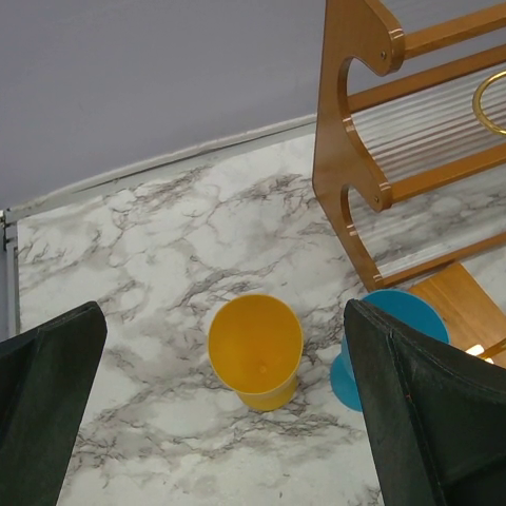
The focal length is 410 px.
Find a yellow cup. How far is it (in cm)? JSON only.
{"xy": [255, 339], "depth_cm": 39.4}
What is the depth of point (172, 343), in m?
0.522
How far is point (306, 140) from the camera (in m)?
0.648
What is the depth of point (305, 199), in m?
0.599
